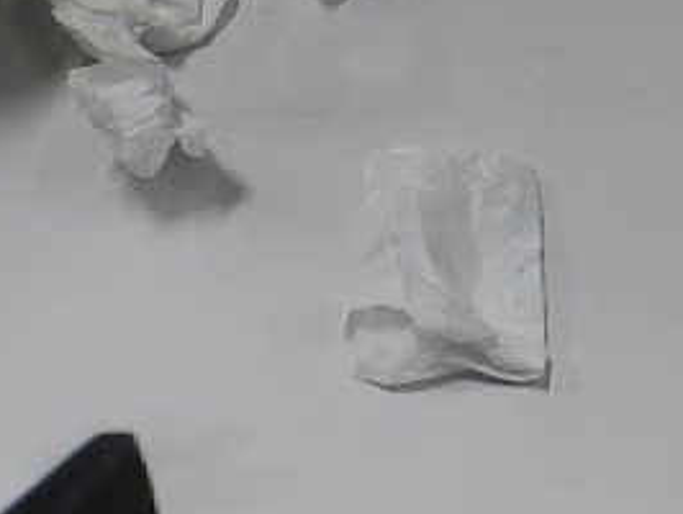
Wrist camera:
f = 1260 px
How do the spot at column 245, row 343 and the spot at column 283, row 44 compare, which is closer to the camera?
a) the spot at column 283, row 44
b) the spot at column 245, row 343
b
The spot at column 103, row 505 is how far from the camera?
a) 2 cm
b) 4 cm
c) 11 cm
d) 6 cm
c
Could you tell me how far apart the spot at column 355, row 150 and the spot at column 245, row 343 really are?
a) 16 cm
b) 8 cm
b
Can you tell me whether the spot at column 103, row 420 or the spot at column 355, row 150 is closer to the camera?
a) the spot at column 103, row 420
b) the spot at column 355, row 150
a
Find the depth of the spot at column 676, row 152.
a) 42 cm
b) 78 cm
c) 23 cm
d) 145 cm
a
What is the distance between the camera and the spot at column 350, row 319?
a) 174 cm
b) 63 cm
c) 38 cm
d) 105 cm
c
